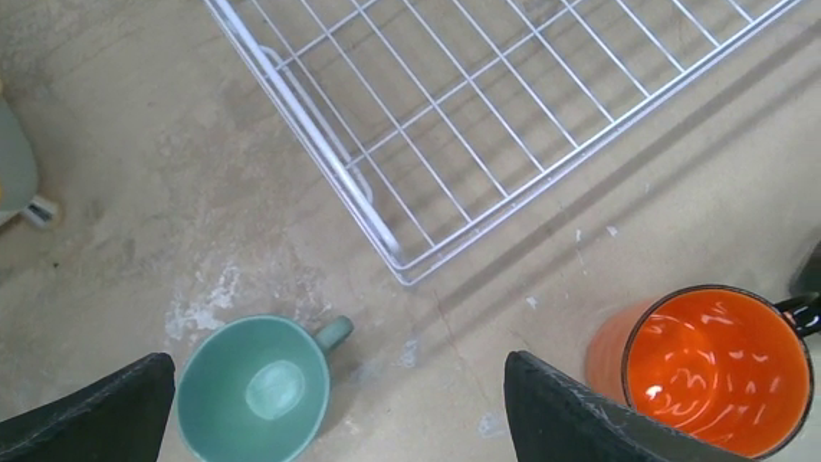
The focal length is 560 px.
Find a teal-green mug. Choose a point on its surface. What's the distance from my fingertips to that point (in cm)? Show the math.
Where the fingertips would meet: pixel (337, 365), depth ≈ 14.8 cm
Teal-green mug: pixel (256, 395), depth ≈ 37.5 cm
Ahead = object depth - fingertip depth = 37.5 - 14.8 = 22.7 cm
Right of the fingertips ≈ -6.7 cm
Down from the fingertips ≈ 5.8 cm
Total distance = √(ahead² + right² + down²) = √(22.7² + (-6.7)² + 5.8²) = 24.4 cm
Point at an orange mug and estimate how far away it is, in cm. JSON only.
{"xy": [715, 370], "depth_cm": 33.8}
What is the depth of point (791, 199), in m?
0.36
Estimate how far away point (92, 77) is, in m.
0.43
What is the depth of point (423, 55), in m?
0.40
